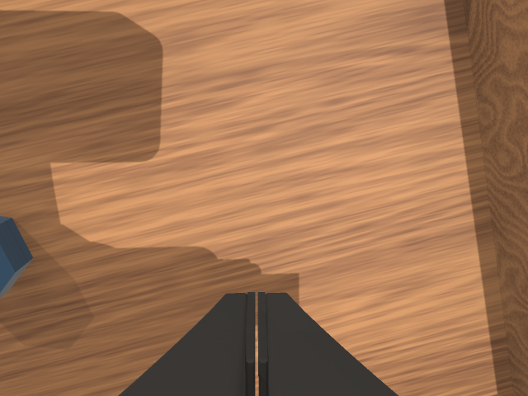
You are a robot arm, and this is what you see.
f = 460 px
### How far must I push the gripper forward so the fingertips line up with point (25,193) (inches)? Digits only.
1.1

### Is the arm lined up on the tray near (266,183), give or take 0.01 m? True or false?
false

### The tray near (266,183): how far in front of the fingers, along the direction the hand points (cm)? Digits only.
3.4

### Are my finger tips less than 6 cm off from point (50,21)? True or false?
false

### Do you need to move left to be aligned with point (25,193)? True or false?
true

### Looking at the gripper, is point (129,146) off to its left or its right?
left

